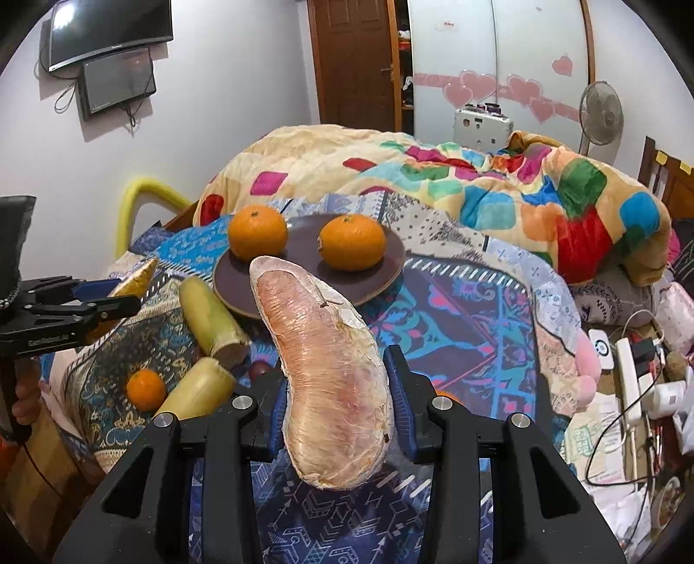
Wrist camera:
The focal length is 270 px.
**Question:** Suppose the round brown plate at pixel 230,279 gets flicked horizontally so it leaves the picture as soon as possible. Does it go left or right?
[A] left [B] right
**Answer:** A

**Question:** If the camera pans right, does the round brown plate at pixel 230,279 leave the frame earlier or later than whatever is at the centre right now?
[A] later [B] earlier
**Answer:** B

